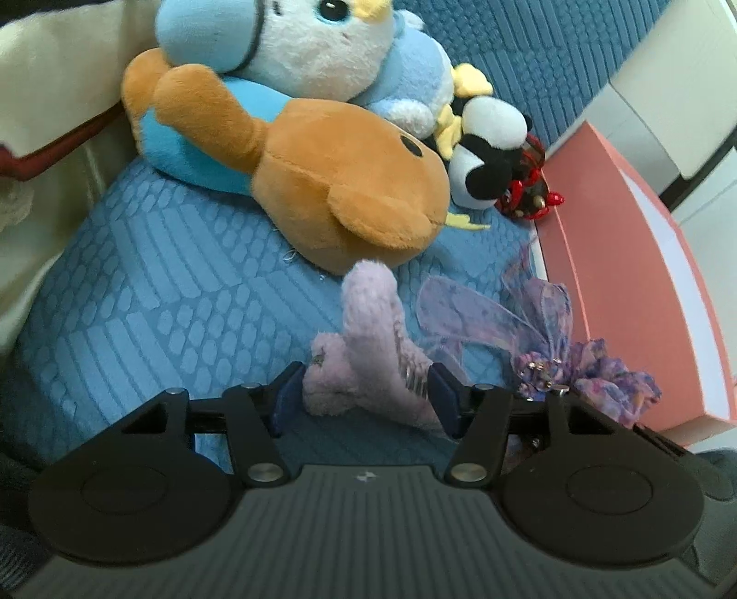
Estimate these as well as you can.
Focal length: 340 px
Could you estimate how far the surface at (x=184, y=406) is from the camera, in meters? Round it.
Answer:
0.09 meters from the camera.
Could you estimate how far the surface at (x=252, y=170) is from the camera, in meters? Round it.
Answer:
0.16 meters from the camera.
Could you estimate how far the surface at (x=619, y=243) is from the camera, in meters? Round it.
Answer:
0.26 meters from the camera.
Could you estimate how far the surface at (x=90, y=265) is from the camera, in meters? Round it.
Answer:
0.15 meters from the camera.
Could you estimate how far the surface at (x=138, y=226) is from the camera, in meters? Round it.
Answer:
0.17 meters from the camera.
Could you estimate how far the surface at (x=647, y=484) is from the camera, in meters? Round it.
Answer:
0.05 meters from the camera.
